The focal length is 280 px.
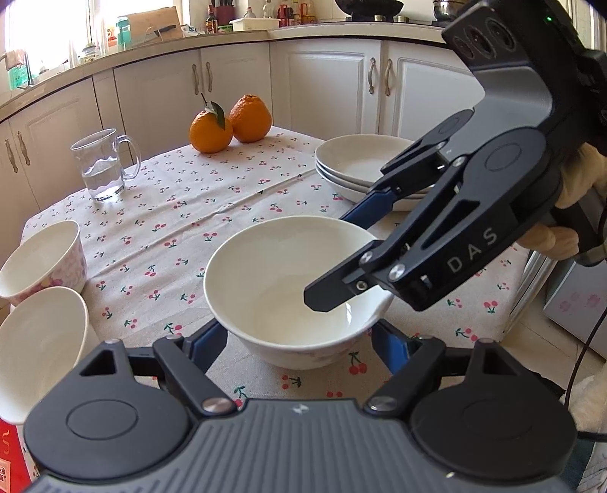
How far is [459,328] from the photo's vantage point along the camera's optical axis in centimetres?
18.5

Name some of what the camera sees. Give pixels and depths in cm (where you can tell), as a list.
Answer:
- flowered bowl (41, 258)
- plain white bowl (38, 341)
- large white bowl (265, 280): 19.1 cm

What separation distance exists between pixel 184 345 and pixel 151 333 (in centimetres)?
11.0

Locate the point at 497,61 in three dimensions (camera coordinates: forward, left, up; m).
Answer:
(0.086, -0.094, 0.093)

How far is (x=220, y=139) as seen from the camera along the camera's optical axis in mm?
450

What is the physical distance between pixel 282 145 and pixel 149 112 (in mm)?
829

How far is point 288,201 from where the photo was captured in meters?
0.329

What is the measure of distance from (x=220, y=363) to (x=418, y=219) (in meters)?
0.148

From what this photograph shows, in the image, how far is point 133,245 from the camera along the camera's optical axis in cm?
27.2

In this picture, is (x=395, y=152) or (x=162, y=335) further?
(x=395, y=152)

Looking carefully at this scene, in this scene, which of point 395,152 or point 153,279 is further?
point 395,152

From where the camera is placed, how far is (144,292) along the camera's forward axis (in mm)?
220

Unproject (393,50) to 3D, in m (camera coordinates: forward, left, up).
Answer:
(0.752, -0.323, 0.707)

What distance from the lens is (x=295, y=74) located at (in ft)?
3.666

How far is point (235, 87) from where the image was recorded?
1.137 metres

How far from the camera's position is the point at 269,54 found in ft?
3.749

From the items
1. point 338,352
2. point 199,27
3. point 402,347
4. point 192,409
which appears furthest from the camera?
point 199,27

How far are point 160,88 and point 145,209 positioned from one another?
0.920 m
